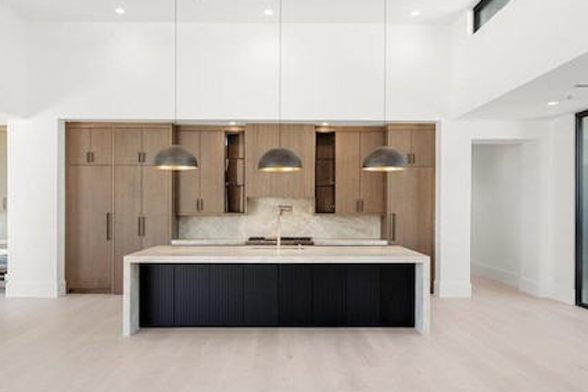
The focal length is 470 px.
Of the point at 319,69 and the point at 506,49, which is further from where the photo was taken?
the point at 319,69

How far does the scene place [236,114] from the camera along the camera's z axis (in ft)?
23.3

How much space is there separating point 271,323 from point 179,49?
4.37 meters

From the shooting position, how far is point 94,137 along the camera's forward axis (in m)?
7.26

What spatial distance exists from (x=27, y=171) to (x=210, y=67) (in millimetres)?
3174

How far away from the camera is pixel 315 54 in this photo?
711 cm

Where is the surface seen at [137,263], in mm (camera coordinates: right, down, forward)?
(-1725, 753, 5116)

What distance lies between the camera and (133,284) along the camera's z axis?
16.5ft

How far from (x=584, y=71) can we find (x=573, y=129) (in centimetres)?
258

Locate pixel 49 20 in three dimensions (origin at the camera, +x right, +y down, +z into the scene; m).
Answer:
(-3.66, -2.63, 7.02)

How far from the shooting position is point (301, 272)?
17.2 feet

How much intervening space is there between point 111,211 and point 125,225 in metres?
0.30

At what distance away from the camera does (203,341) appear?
466cm

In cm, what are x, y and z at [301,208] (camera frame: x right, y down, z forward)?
(13, 21, 781)

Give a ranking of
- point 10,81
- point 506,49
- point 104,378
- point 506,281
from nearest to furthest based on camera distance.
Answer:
point 104,378
point 506,49
point 10,81
point 506,281

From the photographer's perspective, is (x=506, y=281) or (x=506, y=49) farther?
(x=506, y=281)

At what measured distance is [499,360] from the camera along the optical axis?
412cm

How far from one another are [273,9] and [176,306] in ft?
13.8

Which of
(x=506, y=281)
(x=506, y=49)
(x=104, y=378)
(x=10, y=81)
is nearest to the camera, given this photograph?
(x=104, y=378)

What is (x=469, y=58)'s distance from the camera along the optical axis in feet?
21.4

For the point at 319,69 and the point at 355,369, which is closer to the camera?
the point at 355,369

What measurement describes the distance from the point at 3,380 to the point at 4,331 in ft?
5.50

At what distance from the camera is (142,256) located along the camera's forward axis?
4897mm
